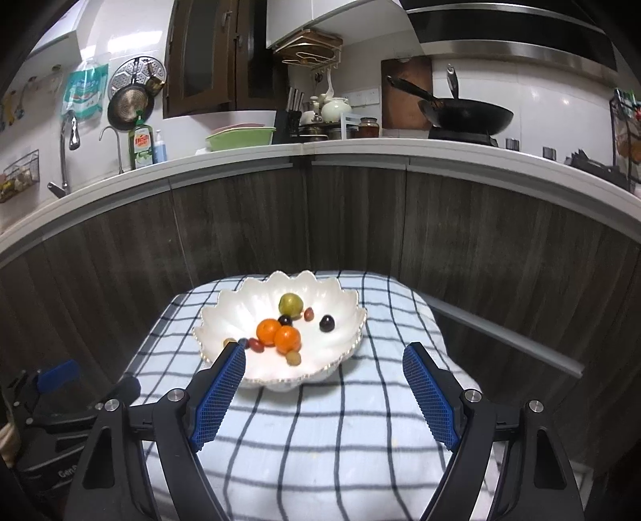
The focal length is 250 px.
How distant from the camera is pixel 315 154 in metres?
0.698

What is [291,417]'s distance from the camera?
288mm

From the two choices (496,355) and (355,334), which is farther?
(496,355)

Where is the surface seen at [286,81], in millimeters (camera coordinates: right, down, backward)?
(-231, -1197, -1152)

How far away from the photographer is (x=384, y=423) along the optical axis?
26.9 cm

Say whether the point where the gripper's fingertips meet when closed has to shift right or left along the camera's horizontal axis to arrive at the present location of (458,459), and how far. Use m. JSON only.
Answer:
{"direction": "right", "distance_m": 0.036}

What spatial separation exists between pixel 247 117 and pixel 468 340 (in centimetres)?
137.2

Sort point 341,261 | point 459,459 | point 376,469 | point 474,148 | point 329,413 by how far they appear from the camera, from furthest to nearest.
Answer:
1. point 341,261
2. point 474,148
3. point 329,413
4. point 376,469
5. point 459,459

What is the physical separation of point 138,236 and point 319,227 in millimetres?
575

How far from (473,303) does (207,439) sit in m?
0.599

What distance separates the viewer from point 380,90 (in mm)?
956

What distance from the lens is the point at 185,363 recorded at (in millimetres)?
367

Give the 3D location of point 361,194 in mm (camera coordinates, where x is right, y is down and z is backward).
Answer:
(105, -225, -654)

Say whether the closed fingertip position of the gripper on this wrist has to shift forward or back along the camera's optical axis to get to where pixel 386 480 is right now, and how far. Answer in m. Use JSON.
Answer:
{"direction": "forward", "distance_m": 0.067}

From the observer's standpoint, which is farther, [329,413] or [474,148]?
[474,148]

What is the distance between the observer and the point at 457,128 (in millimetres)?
557

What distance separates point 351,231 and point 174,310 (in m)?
0.537

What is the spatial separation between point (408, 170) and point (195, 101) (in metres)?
1.014

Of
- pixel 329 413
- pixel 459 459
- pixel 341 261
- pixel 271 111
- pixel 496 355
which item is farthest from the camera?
pixel 271 111

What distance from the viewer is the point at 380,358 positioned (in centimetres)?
37.6

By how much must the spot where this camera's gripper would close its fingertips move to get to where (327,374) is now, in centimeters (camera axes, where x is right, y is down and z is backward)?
(0.3, 9.2, -17.4)

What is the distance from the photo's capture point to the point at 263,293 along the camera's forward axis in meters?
0.498

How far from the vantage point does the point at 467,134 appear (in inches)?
20.97

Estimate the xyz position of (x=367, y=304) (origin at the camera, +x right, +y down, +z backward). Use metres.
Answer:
(0.093, 0.061, -0.512)

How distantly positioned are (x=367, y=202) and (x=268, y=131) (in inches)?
24.40

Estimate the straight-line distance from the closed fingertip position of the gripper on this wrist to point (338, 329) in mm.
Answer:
305

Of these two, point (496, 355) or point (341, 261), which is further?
point (341, 261)
